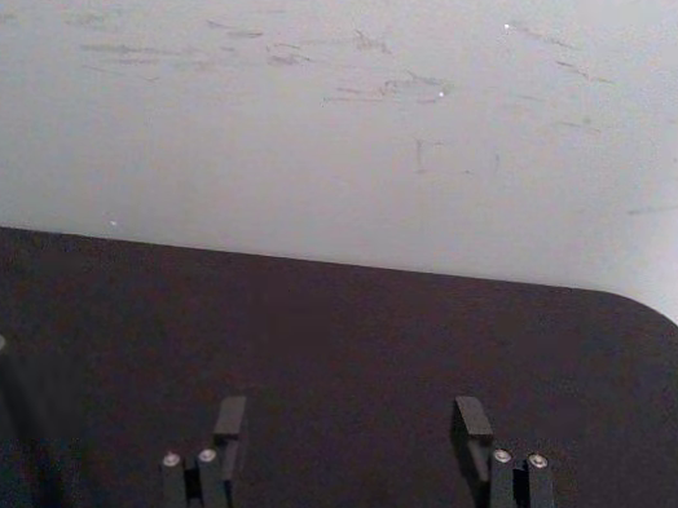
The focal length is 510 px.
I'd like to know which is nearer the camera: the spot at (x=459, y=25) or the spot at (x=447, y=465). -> The spot at (x=447, y=465).
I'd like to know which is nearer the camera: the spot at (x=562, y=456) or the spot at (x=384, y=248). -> The spot at (x=562, y=456).
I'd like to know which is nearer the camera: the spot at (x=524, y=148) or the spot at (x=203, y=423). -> The spot at (x=203, y=423).
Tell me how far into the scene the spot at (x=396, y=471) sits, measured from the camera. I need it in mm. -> Roughly 269 mm.
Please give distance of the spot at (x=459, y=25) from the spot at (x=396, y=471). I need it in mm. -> Roughly 293 mm.
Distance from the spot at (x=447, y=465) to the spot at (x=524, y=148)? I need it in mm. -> Roughly 246 mm.
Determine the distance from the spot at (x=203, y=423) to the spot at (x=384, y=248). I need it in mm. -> Roughly 224 mm.
